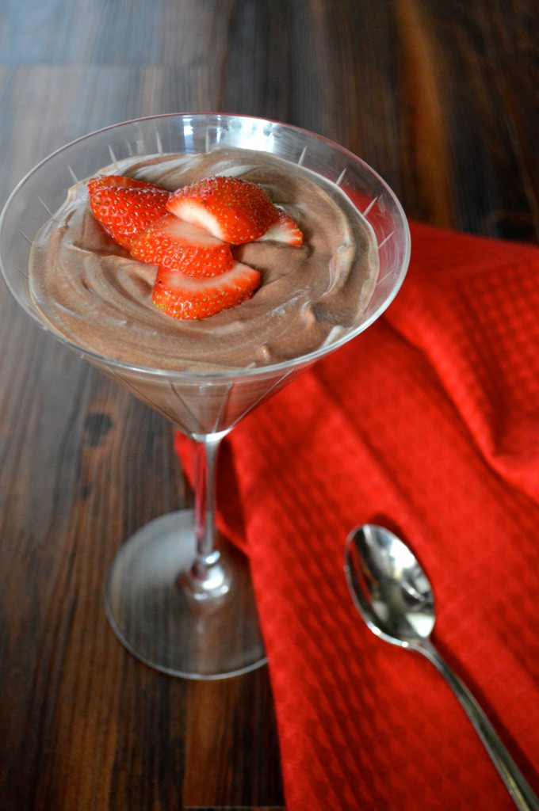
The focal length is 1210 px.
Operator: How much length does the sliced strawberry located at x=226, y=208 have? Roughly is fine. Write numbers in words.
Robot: Three centimetres
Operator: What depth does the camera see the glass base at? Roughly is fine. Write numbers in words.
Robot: Forty-three centimetres
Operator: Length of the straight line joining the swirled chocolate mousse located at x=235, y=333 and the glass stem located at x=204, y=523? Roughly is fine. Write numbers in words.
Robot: Ten centimetres
